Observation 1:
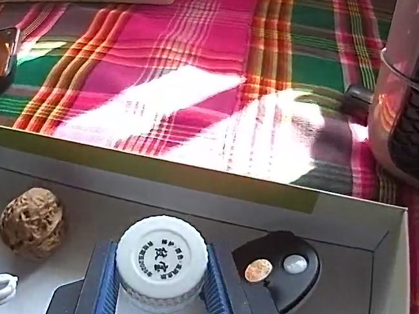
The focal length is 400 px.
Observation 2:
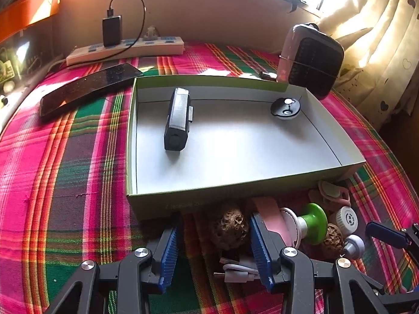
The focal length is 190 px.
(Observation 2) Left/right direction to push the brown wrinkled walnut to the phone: left.
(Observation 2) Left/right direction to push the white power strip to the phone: left.
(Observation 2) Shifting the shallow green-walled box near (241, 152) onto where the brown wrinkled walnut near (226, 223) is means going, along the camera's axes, 18 millimetres left, 47 millimetres down and 72 millimetres back.
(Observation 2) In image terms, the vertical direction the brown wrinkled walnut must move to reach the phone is up.
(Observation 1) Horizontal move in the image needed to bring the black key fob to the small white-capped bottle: left.
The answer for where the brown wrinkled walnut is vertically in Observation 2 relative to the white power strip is down.
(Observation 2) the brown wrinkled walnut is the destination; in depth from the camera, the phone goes closer
